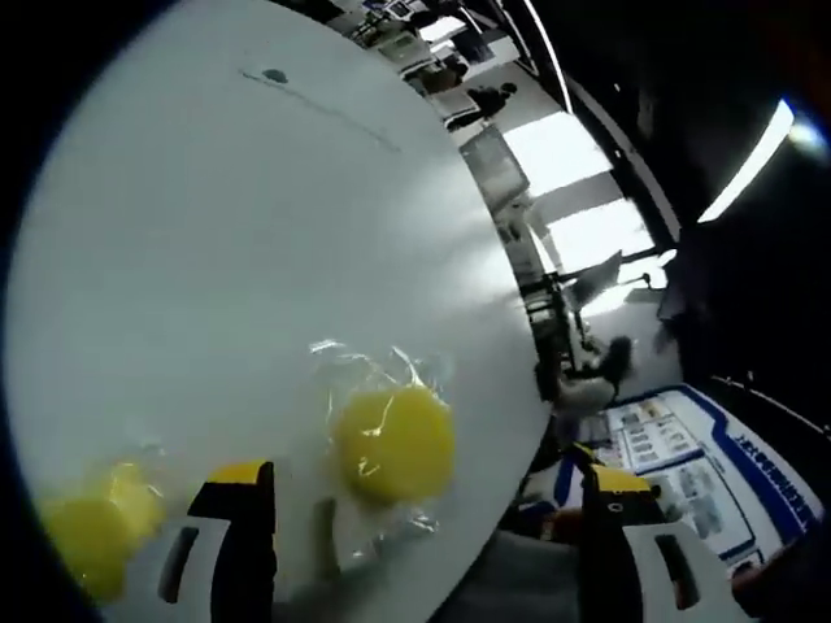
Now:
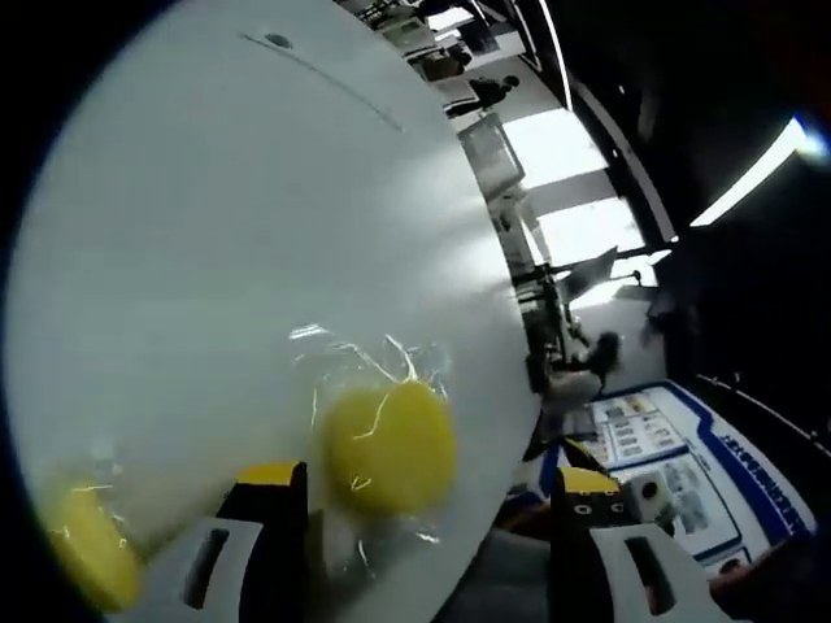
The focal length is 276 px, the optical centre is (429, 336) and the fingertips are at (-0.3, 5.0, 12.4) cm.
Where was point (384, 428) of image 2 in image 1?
[389, 425]
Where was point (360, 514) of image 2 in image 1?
[368, 505]
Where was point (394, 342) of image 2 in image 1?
[399, 353]
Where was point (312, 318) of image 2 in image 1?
[322, 331]
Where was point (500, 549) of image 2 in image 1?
[508, 550]
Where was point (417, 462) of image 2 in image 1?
[418, 455]
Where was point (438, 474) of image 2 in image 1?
[437, 466]
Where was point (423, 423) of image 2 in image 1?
[424, 422]
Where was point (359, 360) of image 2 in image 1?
[368, 368]
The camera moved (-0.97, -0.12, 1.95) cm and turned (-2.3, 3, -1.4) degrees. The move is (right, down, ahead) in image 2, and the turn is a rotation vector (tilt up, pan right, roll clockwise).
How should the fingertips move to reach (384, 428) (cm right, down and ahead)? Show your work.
Match in image 1: (389, 425)
Lens distortion: too large to triangulate
Depth by eye ~ 12.5 cm
Right of the camera ~ -2.2 cm
Down from the camera ~ 4.4 cm
Offset = (right, down, depth) - fingertips = (-2.2, 4.4, 12.5) - (-0.3, 5.0, 12.4) = (-1.9, -0.6, 0.1) cm
Would closing now pinch that exact spot? yes
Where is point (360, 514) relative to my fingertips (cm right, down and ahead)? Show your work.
Match in image 1: (368, 505)
Lens distortion: too large to triangulate
Depth by eye ~ 13.6 cm
Right of the camera ~ -4.2 cm
Down from the camera ~ 10.7 cm
Offset = (right, down, depth) - fingertips = (-4.2, 10.7, 13.6) - (-0.3, 5.0, 12.4) = (-3.9, 5.7, 1.2) cm
Would closing now pinch that exact spot? no
